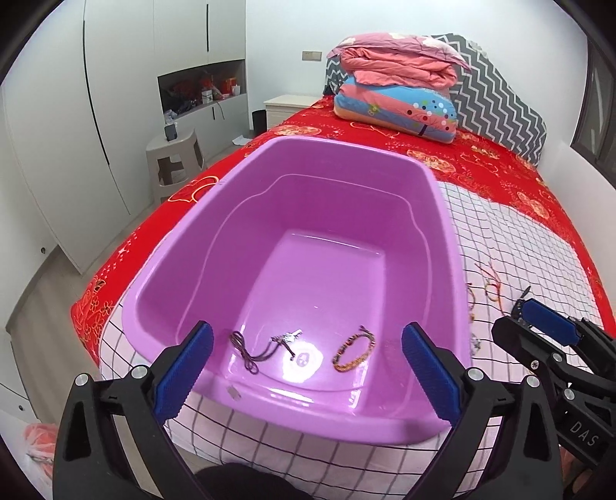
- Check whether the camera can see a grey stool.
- yes
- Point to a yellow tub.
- can't see any yellow tub
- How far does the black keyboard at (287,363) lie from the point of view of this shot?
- can't see any black keyboard
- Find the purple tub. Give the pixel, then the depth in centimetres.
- (448,246), 19.1 cm
